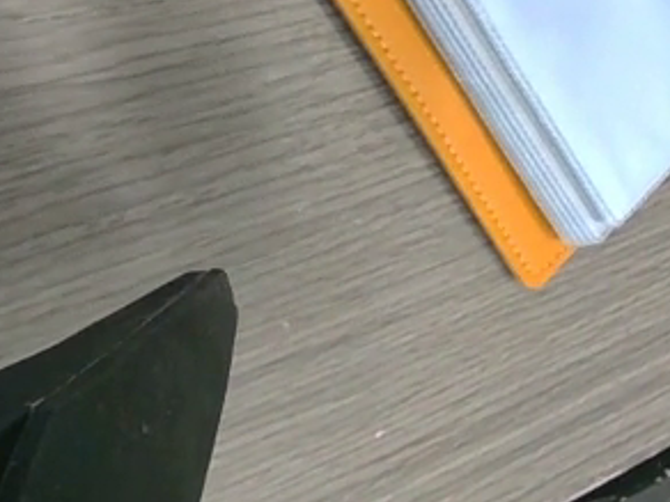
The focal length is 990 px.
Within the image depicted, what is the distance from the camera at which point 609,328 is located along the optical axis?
25.9 centimetres

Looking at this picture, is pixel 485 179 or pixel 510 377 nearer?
pixel 485 179

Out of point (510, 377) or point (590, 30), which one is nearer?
point (590, 30)

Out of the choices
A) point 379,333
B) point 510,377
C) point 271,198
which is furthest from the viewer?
point 510,377

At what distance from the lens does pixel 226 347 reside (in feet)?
0.500

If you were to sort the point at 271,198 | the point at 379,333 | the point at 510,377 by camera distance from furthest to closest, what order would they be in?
the point at 510,377, the point at 379,333, the point at 271,198

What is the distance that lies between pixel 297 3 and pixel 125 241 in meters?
0.057

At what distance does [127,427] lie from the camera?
11.4 centimetres

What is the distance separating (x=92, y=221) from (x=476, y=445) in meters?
0.112

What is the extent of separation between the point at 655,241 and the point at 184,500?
0.165 meters

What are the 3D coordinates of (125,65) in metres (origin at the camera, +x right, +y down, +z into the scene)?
(-0.038, -0.034, 0.188)

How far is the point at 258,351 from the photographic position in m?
0.217

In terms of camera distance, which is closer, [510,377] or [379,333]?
[379,333]

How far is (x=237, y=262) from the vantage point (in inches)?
8.23

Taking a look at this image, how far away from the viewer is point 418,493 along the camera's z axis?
0.247 meters

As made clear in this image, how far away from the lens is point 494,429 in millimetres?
252

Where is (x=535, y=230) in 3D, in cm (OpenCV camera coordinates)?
(4.8, -0.5, 23.2)

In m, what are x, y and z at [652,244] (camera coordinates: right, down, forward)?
(0.086, -0.002, 0.258)

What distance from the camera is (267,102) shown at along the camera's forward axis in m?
0.202

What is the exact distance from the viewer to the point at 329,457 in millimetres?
233

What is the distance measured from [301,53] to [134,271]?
0.176 feet

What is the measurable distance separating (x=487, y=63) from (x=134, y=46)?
2.78 inches

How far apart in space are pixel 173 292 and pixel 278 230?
75 millimetres
